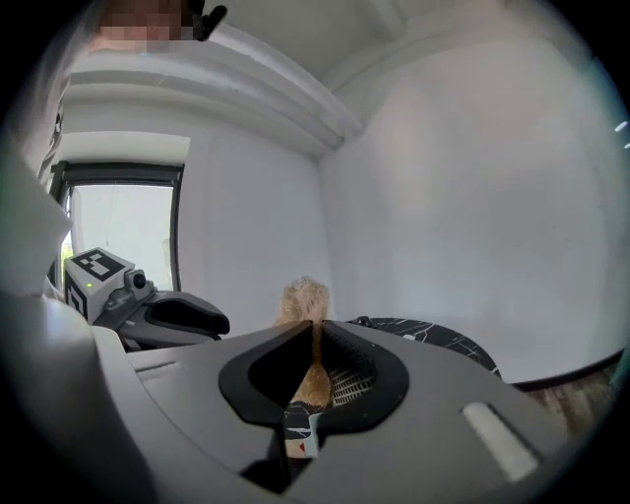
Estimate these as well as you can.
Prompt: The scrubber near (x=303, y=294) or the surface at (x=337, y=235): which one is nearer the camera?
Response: The scrubber near (x=303, y=294)

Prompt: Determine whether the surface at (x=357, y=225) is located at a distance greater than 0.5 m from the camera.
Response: Yes

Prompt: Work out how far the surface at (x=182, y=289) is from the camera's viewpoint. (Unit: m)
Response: 0.536 m

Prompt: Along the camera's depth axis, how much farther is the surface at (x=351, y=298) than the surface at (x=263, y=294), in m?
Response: 0.314 m

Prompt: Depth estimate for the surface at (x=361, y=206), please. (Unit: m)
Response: 1.064 m

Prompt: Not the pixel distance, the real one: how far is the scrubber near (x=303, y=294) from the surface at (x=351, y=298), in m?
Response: 1.124 m

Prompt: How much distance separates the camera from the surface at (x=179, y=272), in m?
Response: 0.541 m

